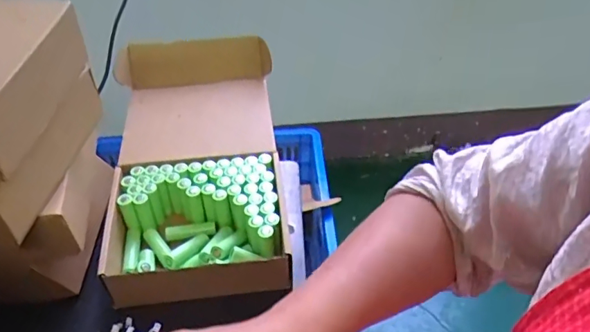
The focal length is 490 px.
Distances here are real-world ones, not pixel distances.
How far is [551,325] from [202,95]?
435 mm

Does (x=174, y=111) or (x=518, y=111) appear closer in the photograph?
(x=174, y=111)

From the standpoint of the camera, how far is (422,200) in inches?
14.01

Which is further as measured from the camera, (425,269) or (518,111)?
(518,111)

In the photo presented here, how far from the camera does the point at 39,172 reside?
1.246 ft

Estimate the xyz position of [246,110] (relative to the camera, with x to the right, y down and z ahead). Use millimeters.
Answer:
(-57, -65, 576)

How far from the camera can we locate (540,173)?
286 millimetres

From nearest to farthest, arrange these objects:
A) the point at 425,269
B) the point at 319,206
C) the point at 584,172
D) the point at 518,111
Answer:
1. the point at 584,172
2. the point at 425,269
3. the point at 319,206
4. the point at 518,111

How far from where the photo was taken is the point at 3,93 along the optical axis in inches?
12.62

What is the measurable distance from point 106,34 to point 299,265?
2.730 feet

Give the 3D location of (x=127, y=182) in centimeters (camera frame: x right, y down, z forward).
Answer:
(-16.7, 1.6, 49.0)

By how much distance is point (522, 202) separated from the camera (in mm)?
290

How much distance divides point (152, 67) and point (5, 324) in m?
0.336

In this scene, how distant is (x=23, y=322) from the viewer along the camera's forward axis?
435 mm

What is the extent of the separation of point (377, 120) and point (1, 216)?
140.8cm

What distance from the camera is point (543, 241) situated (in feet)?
0.977

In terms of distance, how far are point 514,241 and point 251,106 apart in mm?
353

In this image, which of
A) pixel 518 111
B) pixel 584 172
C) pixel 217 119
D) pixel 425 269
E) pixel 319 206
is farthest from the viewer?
pixel 518 111

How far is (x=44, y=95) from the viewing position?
0.383m

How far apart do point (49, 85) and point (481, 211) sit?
13.29 inches

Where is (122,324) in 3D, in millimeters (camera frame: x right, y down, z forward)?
(-147, 136, 420)

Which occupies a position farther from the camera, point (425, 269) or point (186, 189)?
point (186, 189)

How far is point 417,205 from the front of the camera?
353 mm
